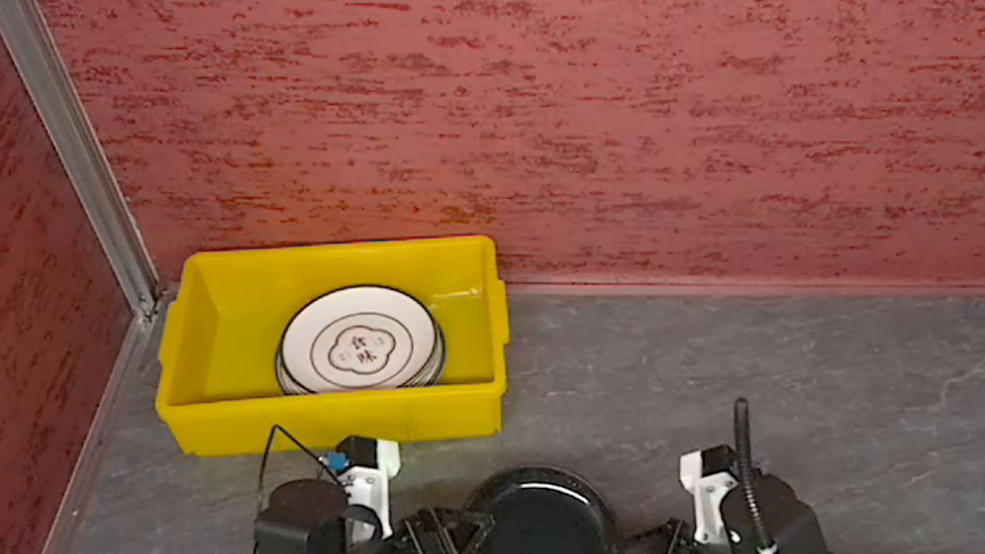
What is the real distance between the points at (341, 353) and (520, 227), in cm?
27.3
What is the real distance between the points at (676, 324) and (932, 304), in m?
0.34
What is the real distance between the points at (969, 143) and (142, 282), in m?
1.04
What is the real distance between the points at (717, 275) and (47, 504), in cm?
85.1
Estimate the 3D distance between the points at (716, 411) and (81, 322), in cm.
75.6
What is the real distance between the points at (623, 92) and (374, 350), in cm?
40.9
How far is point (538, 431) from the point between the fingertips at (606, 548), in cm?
26.3
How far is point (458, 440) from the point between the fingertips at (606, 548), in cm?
29.1
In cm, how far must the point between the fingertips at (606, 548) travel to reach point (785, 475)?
29.9
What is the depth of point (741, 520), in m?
0.69
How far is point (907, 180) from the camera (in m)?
1.15
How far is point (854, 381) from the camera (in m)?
1.17
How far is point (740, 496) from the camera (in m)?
0.72
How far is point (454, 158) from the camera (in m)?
1.12
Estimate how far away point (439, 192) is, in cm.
116.7
